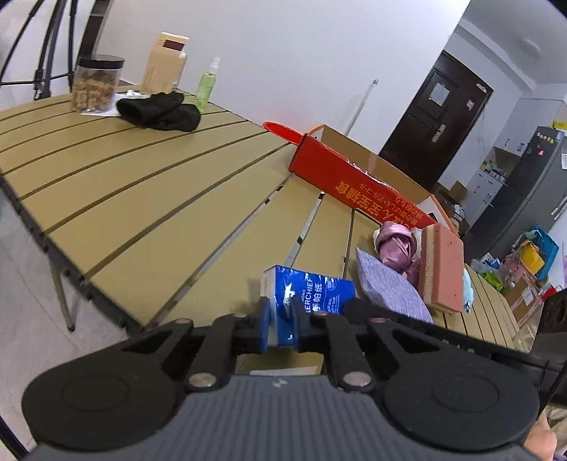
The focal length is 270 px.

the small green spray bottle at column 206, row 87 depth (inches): 18.7
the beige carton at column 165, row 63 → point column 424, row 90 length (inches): 147.4
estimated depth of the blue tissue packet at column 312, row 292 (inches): 7.0
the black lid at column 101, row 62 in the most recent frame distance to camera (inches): 10.9
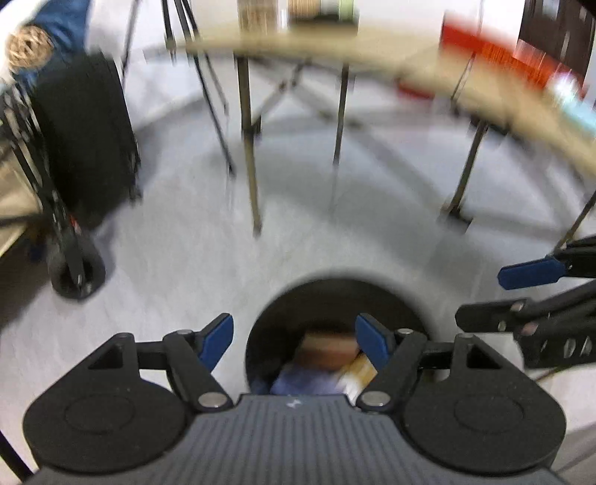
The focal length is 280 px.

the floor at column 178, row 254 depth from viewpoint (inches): 27.6
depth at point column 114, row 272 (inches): 26.1
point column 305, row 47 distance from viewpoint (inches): 10.8
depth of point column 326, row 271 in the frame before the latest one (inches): 10.8
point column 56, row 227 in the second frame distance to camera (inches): 19.1
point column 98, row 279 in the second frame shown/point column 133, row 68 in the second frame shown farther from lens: point column 133, row 68 in the second frame shown
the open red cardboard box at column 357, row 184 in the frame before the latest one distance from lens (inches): 16.2
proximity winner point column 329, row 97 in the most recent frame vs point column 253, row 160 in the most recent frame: point column 253, row 160 in the most recent frame
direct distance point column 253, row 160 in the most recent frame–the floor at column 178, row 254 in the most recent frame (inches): 13.0
